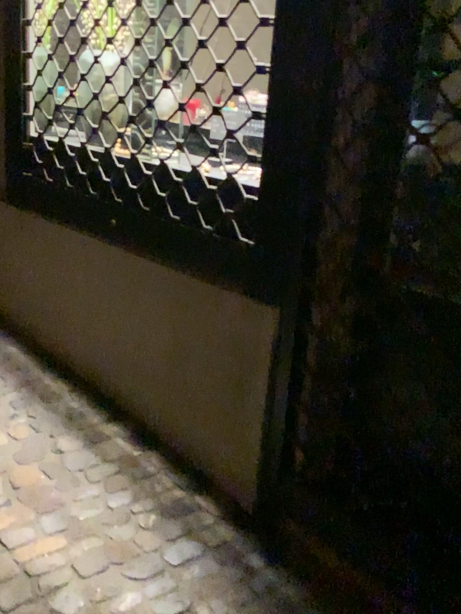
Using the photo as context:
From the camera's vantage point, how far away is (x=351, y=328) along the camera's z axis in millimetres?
2094

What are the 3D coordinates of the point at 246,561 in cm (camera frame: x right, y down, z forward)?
(4, 69, 202)

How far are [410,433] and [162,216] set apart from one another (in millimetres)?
1056

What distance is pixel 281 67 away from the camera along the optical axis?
191 cm

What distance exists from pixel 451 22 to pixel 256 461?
130 cm

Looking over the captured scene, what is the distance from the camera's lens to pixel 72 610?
1.79 meters

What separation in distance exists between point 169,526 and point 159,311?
28.0 inches

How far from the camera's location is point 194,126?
7.31 feet

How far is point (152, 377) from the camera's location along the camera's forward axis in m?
2.53

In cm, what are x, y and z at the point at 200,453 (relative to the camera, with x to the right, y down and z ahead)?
(-10, 48, 238)

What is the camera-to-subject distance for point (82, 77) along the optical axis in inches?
104

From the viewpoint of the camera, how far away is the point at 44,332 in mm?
3105

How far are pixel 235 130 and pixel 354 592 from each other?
4.29 feet

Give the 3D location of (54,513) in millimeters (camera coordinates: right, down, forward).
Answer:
(-507, 595, 2114)

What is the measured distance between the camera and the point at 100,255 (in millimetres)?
2706

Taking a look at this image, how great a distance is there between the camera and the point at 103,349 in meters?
2.76

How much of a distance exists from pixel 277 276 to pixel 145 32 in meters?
0.95
